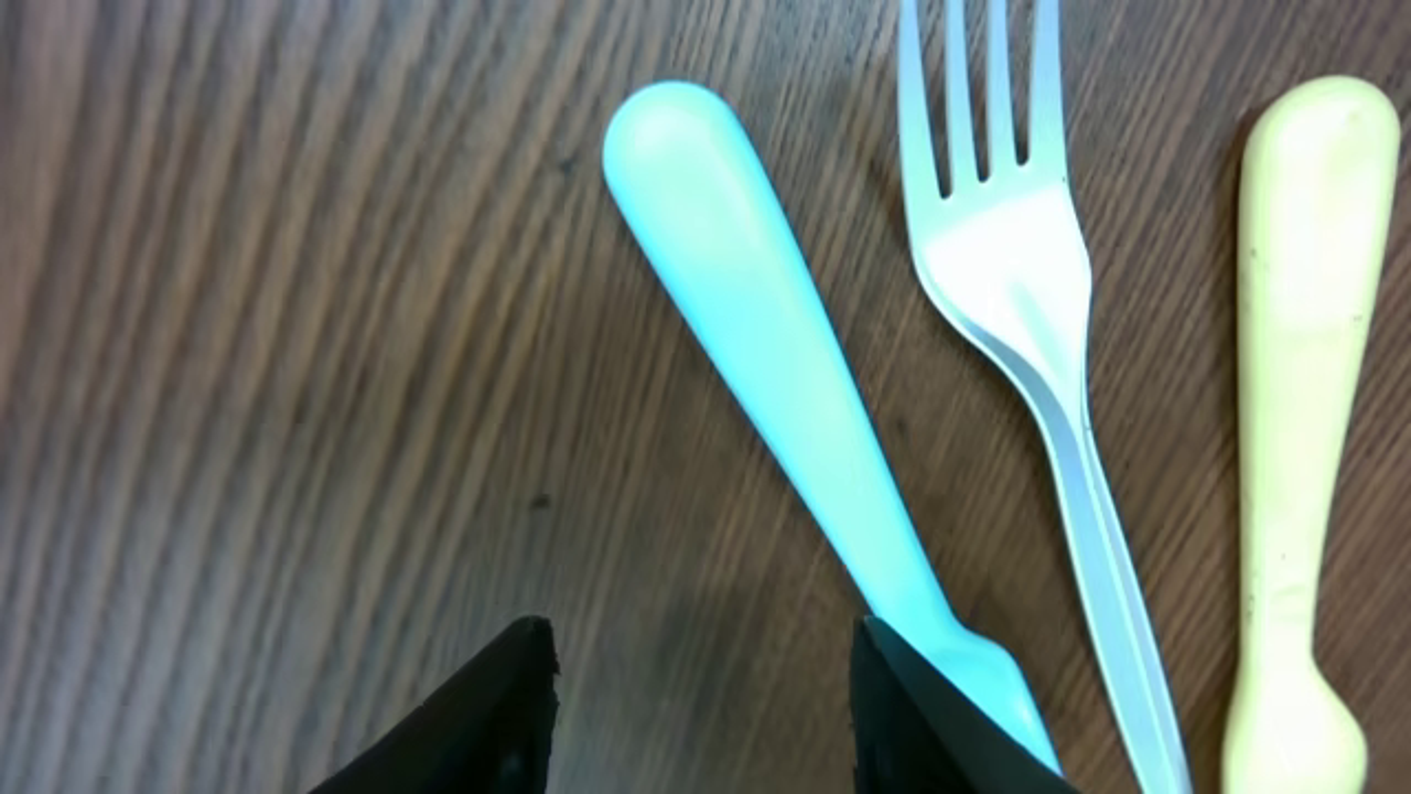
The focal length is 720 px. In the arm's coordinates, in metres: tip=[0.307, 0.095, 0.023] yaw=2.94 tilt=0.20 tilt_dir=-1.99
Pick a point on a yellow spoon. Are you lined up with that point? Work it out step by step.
Yellow spoon: pixel (1326, 140)
Spot straight below the gripper: (691, 528)
Offset right in the picture ~ 0.102 m
Offset up in the picture ~ 0.070 m
Picture right, in the arm's axes = (cos(yaw), sin(yaw)) = (cos(2.94), sin(2.94)) = (-0.980, 0.200)
Picture up, in the arm's axes = (-sin(yaw), cos(yaw)) = (-0.200, -0.980)
Move = offset right * picture right + offset up * picture up = 0.102 * (-0.980, 0.200) + 0.070 * (-0.200, -0.980) = (-0.114, -0.048) m
New position = tip + move = (0.307, 0.095) + (-0.114, -0.048) = (0.193, 0.047) m
Distance to move = sqrt((-0.114)**2 + (-0.048)**2) = 0.124 m
Lined up (within 0.02 m)? 0.124 >= 0.02, so no
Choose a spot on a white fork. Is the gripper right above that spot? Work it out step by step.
White fork: pixel (997, 234)
Spot straight below the gripper: (691, 528)
Offset right in the picture ~ 0.049 m
Offset up in the picture ~ 0.054 m
Picture right, in the arm's axes = (cos(yaw), sin(yaw)) = (cos(2.94), sin(2.94)) = (-0.980, 0.200)
Picture up, in the arm's axes = (-sin(yaw), cos(yaw)) = (-0.200, -0.980)
Move = offset right * picture right + offset up * picture up = 0.049 * (-0.980, 0.200) + 0.054 * (-0.200, -0.980) = (-0.059, -0.043) m
New position = tip + move = (0.307, 0.095) + (-0.059, -0.043) = (0.248, 0.052) m
Distance to move = sqrt((-0.059)**2 + (-0.043)**2) = 0.073 m
Lined up (within 0.02 m)? 0.073 >= 0.02, so no
